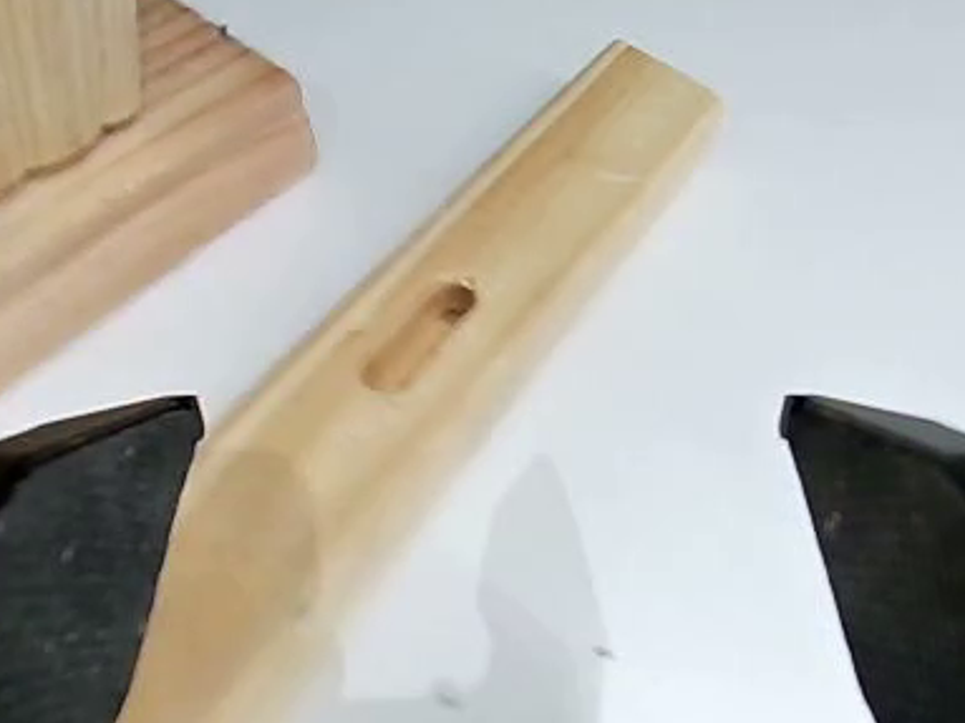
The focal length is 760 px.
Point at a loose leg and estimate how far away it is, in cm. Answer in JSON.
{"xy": [585, 177], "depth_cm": 18.5}
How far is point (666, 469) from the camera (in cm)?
16.3
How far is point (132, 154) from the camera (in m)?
0.17
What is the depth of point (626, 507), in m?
0.16
